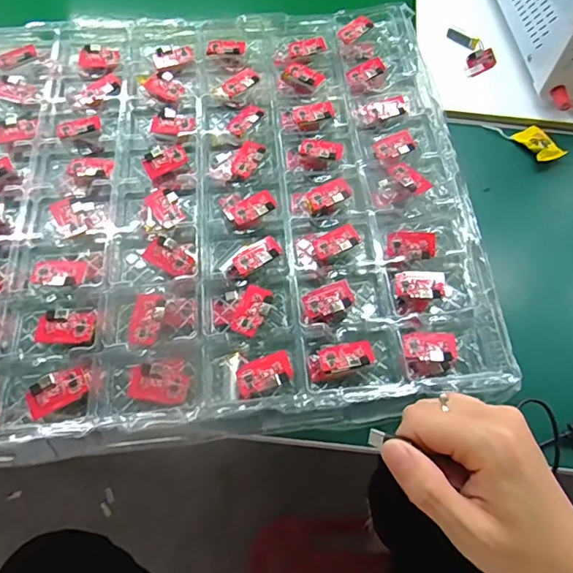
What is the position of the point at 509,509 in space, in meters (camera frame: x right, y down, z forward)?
(0.095, 0.093, 0.217)

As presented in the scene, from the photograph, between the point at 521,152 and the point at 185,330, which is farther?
the point at 521,152

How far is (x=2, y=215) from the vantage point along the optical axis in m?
0.39

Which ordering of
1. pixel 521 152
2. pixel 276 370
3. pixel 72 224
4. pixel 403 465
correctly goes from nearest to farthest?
pixel 403 465 < pixel 276 370 < pixel 72 224 < pixel 521 152

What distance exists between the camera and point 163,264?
0.37m

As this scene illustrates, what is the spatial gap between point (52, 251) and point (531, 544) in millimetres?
355

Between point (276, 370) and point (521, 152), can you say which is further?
point (521, 152)

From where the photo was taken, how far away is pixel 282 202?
39.8 cm

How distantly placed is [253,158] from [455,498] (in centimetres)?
28.8

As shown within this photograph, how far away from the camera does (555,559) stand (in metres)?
0.22

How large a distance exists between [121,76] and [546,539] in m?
0.46

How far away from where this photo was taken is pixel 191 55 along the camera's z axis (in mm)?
458

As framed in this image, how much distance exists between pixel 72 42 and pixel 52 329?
0.945ft

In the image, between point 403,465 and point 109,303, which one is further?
point 109,303

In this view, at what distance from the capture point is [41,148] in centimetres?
40.9

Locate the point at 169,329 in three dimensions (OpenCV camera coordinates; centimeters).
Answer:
(-8.2, 2.9, 35.9)

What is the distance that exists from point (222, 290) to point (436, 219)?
0.18m

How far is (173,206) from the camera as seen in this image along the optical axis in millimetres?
387

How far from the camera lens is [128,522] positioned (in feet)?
3.35

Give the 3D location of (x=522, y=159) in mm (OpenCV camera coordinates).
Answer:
(225, -121, 446)

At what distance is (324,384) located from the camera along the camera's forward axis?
34.0 cm

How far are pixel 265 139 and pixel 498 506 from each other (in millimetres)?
313

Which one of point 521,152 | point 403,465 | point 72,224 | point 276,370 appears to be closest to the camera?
point 403,465
